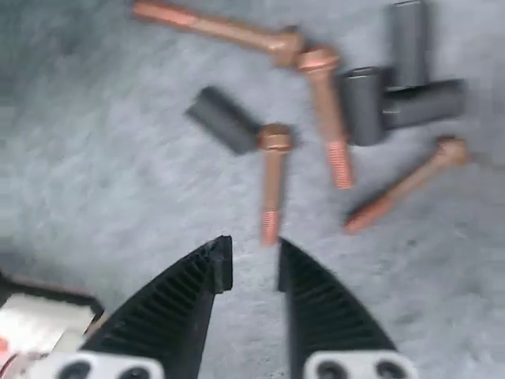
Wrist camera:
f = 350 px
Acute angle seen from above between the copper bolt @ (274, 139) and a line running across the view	88 degrees
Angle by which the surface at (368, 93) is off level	3 degrees
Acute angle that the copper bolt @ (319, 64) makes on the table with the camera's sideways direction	69 degrees
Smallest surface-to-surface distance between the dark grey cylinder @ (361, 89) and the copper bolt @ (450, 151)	0.028 metres
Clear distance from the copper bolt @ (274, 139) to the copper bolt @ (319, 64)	0.014 metres
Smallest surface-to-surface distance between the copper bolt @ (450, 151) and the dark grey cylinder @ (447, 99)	0.012 metres
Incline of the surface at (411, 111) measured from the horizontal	9 degrees
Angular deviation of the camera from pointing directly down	27 degrees
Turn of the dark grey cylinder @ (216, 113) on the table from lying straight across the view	41 degrees
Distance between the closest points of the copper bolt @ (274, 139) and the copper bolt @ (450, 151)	0.038 metres
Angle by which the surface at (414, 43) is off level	1 degree
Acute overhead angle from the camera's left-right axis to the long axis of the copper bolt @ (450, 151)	52 degrees
